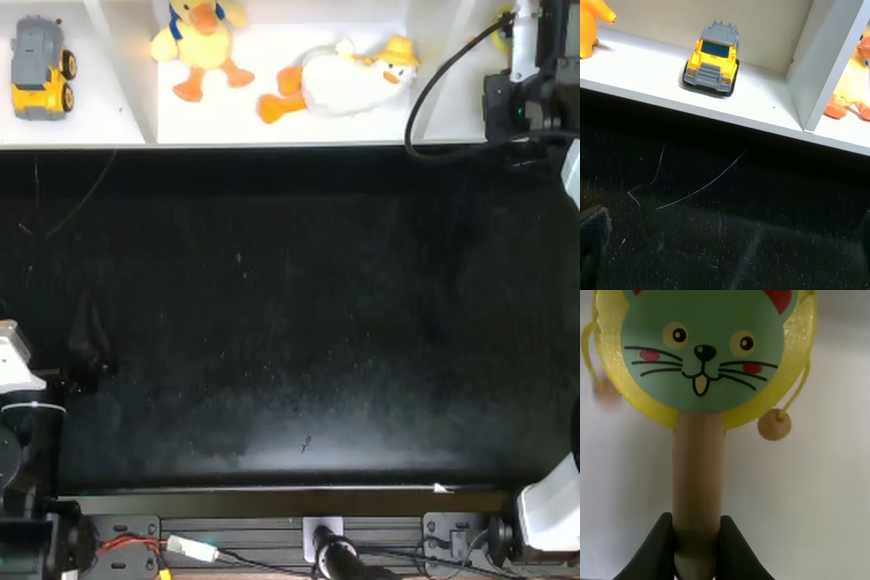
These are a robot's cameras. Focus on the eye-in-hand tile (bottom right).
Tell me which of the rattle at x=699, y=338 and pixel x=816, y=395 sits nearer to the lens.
The rattle at x=699, y=338
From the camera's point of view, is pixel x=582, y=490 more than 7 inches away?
No
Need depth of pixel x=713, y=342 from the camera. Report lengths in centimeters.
Around 7.1 centimeters
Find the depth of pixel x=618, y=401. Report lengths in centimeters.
Around 14.4 centimeters
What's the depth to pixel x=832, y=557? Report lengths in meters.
Around 0.155 meters
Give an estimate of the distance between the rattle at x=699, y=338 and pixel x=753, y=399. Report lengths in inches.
Around 0.9 inches
